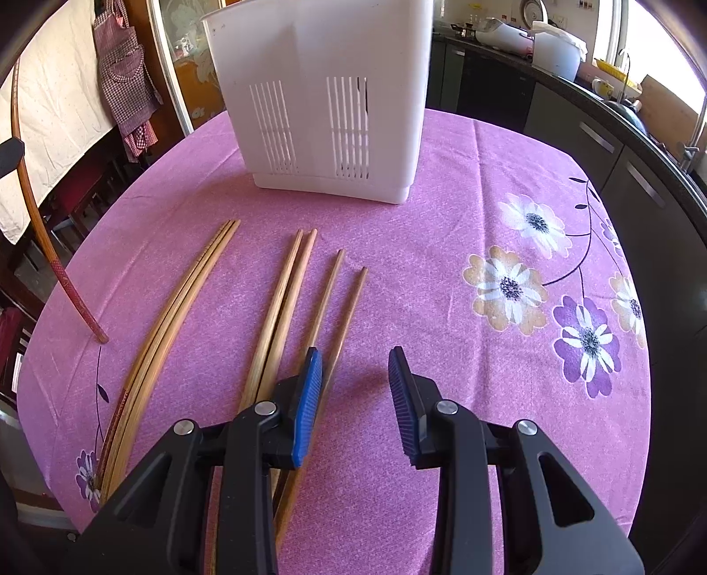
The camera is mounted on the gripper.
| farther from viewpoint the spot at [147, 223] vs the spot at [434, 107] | The spot at [434, 107]. |
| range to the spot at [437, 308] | 0.15 metres. |
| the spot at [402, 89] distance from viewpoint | 0.11 metres. |
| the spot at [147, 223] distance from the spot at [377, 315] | 0.23 metres. |
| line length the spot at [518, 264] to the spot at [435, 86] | 1.67 metres. |
